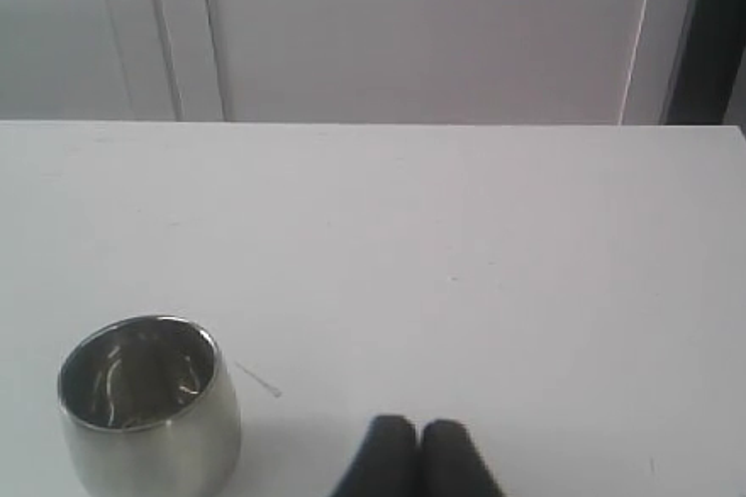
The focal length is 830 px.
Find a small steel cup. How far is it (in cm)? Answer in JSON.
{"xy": [146, 396], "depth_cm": 40.6}
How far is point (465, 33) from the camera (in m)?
1.045
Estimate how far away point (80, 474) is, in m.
0.373
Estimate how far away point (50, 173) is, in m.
0.635
